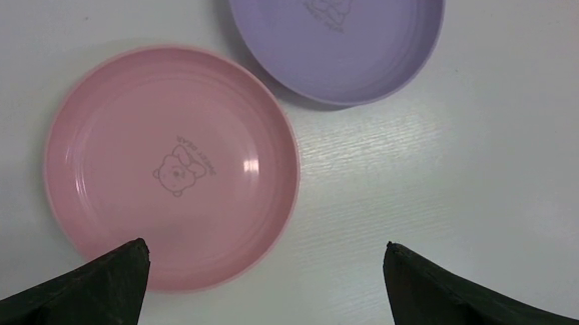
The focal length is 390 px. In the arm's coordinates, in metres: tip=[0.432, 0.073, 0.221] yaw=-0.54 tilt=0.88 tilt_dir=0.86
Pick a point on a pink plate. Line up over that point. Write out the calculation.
Pink plate: at (172, 152)
Going straight down, the gripper lands at: (233, 222)
Offset right in the picture ≈ -0.050 m
Offset up in the picture ≈ 0.061 m
Picture right, in the arm's axes = (cos(yaw), sin(yaw)) = (cos(-0.54), sin(-0.54)) = (0.858, -0.514)
Picture up, in the arm's axes = (-sin(yaw), cos(yaw)) = (0.514, 0.858)
Move = offset right * picture right + offset up * picture up = -0.050 * (0.858, -0.514) + 0.061 * (0.514, 0.858) = (-0.012, 0.078) m
Goal = tip + move = (0.432, 0.073) + (-0.012, 0.078) = (0.420, 0.151) m
Distance to move = sqrt((-0.012)^2 + 0.078^2) = 0.079 m
Lined up to begin with (within 0.02 m)? 0.079 >= 0.02, so no
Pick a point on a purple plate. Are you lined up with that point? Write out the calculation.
Purple plate: at (344, 32)
Going straight down, the gripper lands at: (233, 222)
Offset right in the picture ≈ 0.103 m
Offset up in the picture ≈ 0.172 m
Picture right, in the arm's axes = (cos(yaw), sin(yaw)) = (cos(-0.54), sin(-0.54)) = (0.858, -0.514)
Picture up, in the arm's axes = (-sin(yaw), cos(yaw)) = (0.514, 0.858)
Move = offset right * picture right + offset up * picture up = 0.103 * (0.858, -0.514) + 0.172 * (0.514, 0.858) = (0.177, 0.095) m
Goal = tip + move = (0.432, 0.073) + (0.177, 0.095) = (0.609, 0.168) m
Distance to move = sqrt(0.177^2 + 0.095^2) = 0.201 m
Lined up (within 0.02 m)? 0.201 >= 0.02, so no
